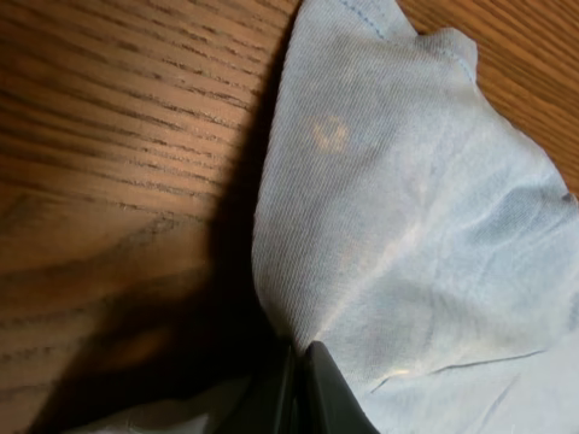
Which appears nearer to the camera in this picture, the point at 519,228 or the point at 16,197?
the point at 16,197

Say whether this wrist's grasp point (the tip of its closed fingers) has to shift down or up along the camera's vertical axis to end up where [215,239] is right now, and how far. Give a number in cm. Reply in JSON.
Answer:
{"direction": "up", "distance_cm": 2.7}

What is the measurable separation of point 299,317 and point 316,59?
78mm

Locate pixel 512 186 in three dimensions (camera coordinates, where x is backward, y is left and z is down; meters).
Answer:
(-0.164, -0.095, -0.013)

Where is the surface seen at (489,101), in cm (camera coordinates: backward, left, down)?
(-15.3, -8.0, -4.6)

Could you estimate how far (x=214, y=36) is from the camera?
10.6cm

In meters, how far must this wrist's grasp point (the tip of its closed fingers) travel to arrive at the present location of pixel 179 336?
0.041

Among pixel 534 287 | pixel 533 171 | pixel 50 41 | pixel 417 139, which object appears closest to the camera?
pixel 50 41

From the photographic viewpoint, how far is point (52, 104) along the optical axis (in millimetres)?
93

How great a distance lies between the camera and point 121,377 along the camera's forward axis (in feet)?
0.369

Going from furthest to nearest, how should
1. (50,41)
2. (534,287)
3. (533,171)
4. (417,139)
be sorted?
(534,287) → (533,171) → (417,139) → (50,41)

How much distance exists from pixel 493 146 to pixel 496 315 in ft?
0.272

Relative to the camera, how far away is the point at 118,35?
0.096m

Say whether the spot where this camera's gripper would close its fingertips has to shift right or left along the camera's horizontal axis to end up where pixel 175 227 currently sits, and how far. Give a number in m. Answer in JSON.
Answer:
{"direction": "left", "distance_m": 0.034}

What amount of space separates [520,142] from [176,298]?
0.475 ft

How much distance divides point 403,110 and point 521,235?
94 millimetres

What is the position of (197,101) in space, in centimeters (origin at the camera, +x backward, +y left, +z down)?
(-10.7, 2.5, -3.1)

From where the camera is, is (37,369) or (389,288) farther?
(389,288)

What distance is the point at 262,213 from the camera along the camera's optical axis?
0.116 meters

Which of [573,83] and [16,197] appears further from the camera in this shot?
[573,83]

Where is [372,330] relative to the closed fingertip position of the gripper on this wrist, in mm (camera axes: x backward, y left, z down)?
(-52, -30, 9)

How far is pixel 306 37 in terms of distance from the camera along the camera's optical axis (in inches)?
4.51

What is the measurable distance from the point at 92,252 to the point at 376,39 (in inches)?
4.21

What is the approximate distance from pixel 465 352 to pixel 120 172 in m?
0.161

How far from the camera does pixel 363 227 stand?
130 millimetres

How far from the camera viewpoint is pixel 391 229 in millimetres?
137

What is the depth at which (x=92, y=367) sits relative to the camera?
0.356 feet
